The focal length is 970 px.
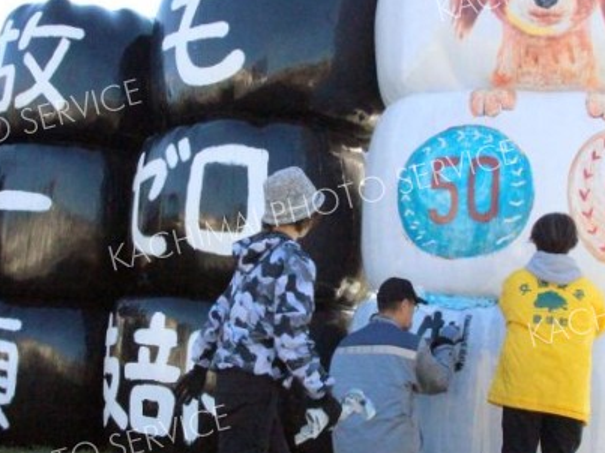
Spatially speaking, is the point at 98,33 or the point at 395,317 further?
the point at 98,33

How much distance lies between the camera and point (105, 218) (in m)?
4.46

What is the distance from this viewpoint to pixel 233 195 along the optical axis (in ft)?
12.6

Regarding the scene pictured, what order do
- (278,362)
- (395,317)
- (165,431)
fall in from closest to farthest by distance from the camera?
(278,362) → (395,317) → (165,431)

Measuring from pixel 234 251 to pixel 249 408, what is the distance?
0.41 meters

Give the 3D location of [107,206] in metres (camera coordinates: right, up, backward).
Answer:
(-0.90, 0.09, -4.48)

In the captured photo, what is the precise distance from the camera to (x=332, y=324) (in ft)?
12.9

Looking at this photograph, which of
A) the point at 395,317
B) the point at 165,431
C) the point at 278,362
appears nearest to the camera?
the point at 278,362

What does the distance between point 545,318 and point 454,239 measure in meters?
0.65

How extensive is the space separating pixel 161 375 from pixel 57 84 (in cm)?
147

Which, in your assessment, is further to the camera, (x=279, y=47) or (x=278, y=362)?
(x=279, y=47)

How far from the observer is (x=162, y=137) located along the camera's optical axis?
13.6ft

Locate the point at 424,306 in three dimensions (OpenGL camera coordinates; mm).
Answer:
(436, -288, -3473)

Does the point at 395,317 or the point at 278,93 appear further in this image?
the point at 278,93

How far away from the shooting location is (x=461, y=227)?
344 centimetres

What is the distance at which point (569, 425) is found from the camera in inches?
113

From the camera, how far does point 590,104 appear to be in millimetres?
3423

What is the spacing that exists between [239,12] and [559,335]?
1.92 meters

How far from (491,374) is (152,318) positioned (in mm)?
1427

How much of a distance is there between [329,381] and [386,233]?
1300mm

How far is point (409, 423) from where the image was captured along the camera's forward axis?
2930mm

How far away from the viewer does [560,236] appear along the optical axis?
2.92 m

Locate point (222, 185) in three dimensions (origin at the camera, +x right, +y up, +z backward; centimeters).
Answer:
(-31, 16, -385)
